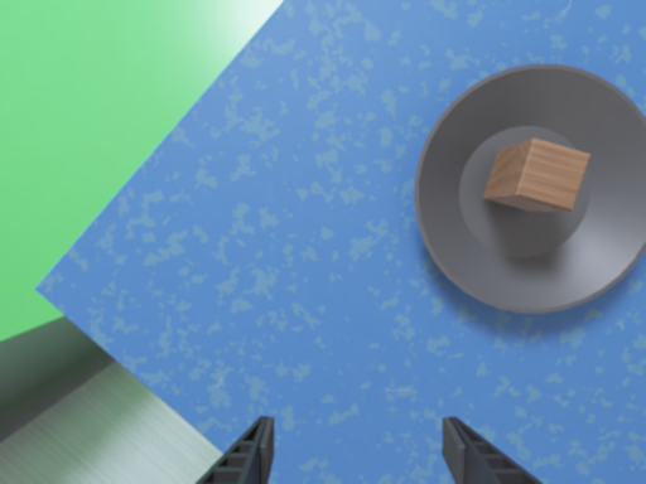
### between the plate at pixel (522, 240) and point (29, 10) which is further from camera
Farther: point (29, 10)

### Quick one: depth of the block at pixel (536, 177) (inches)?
Roughly 8.9 in.

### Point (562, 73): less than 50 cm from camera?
Yep.

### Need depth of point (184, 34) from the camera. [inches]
I'd estimate 44.3 in.

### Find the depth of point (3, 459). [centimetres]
Its depth is about 41.1 cm.

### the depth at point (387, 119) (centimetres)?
It's roughly 27.7 cm from the lens.

